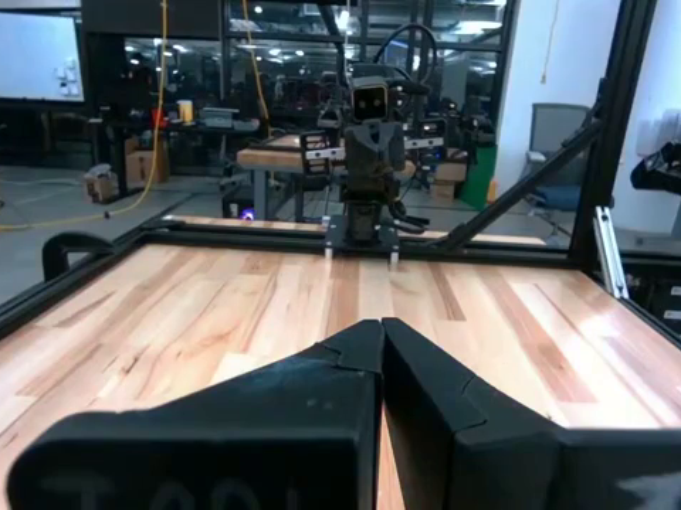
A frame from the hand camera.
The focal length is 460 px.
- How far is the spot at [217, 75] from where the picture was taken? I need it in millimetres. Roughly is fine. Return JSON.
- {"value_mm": 3747}
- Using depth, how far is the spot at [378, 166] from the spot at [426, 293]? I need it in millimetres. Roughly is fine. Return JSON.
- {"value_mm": 195}
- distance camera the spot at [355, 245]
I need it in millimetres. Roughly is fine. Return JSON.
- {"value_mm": 755}
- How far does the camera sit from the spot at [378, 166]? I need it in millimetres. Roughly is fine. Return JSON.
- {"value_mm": 557}
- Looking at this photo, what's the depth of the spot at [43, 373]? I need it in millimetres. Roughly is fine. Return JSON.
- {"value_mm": 410}
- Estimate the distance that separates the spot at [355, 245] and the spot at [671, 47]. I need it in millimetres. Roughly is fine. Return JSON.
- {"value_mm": 4169}
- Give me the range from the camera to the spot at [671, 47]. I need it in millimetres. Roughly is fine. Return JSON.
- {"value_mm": 3612}
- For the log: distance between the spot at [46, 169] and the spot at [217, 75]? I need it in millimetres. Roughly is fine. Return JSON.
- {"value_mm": 2300}
